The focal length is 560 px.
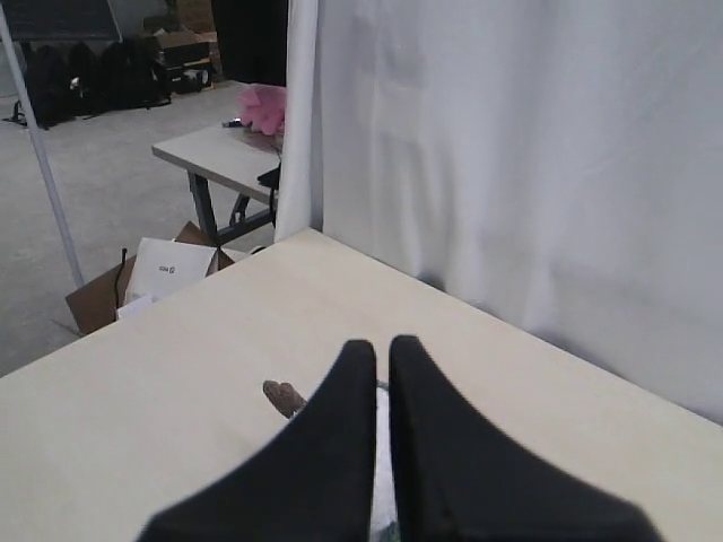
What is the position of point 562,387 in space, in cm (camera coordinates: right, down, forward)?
(24.5, 17.0, 68.0)

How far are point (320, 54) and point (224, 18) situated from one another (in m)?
0.550

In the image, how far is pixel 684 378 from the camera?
0.644m

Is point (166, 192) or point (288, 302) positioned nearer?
point (288, 302)

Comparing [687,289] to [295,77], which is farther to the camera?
[295,77]

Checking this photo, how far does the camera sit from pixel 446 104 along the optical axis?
0.679 metres

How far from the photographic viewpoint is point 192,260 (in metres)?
1.442

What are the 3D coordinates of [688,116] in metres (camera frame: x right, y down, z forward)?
(0.306, -0.122, 0.524)

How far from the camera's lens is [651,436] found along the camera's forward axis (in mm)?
621

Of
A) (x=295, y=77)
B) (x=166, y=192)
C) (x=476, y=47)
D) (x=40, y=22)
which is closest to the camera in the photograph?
(x=476, y=47)

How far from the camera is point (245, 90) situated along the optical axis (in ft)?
4.698

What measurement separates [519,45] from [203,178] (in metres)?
0.967

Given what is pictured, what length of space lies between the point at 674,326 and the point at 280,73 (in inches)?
34.02

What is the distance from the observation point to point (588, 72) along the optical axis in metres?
0.564

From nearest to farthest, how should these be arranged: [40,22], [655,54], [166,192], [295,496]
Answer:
[295,496]
[655,54]
[40,22]
[166,192]

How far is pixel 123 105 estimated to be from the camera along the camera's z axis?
481.0 centimetres

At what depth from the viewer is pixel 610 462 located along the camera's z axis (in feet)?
1.931

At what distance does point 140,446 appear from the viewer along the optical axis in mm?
594

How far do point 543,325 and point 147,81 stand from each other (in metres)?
4.860

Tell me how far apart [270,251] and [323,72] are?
313 mm

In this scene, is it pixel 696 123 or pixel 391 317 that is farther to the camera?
pixel 391 317

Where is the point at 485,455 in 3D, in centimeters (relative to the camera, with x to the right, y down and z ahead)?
(1.6, 2.6, 7.0)

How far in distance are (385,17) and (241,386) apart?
47.9 centimetres
